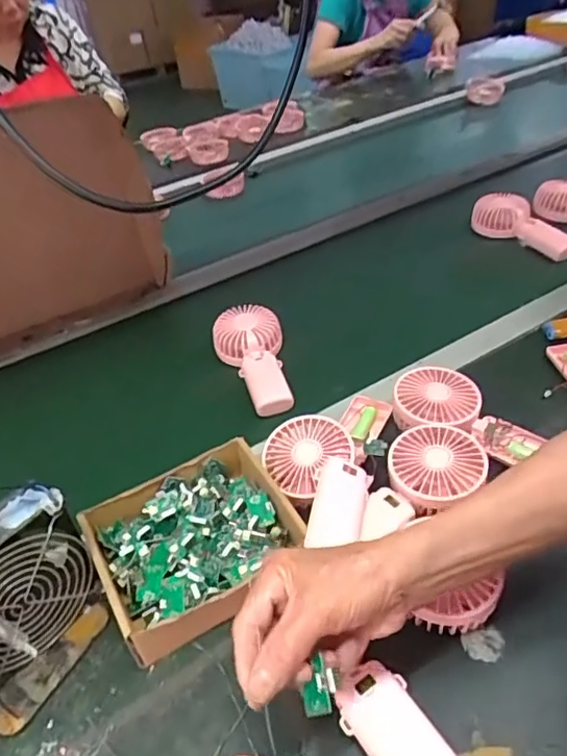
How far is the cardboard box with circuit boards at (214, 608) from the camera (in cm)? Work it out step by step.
Edges: (107, 602), (295, 508)
True size ≈ 18.6 cm
Size in the image = √((295 − 107)² + (602 − 508)²) = 210 px
Focal length ≈ 580 px
Distance from the camera = focal length × true size ÷ size in the image = 580 × 18.6 ÷ 210 = 51.4 cm
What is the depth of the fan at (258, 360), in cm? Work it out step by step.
Edges: (243, 304), (264, 418)
True size ≈ 14.6 cm
Size in the image = √((264 − 243)² + (418 − 304)²) = 116 px
Distance from the camera = focal length × true size ÷ size in the image = 580 × 14.6 ÷ 116 = 73.0 cm
